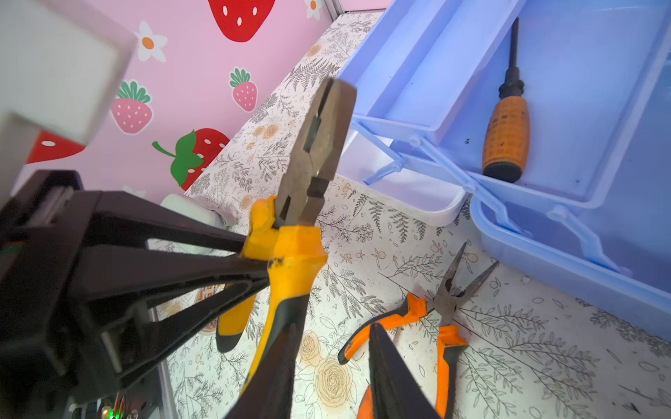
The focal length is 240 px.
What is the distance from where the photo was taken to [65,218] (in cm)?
9.2

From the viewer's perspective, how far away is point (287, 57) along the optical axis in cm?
63.5

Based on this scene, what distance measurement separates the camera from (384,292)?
0.247m

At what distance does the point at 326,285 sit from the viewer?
0.922ft

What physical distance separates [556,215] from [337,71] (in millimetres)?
457

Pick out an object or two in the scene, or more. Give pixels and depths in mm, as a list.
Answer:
- screwdriver [506,138]: 158 mm

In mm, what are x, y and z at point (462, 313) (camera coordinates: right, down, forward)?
(117, 92, 210)

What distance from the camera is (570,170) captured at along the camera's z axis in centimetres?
15.4

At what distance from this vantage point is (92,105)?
6.3 centimetres

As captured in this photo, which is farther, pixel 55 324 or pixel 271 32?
pixel 271 32

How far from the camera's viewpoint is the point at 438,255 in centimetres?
24.1

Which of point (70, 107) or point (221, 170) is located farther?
point (221, 170)

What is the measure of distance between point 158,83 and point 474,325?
0.654 metres

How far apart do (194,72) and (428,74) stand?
1.725ft

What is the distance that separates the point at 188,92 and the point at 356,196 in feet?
1.542

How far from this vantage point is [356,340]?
0.219 meters

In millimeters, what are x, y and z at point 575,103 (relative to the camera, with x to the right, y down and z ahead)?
(177, -68, 171)

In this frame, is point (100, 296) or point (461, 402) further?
point (461, 402)
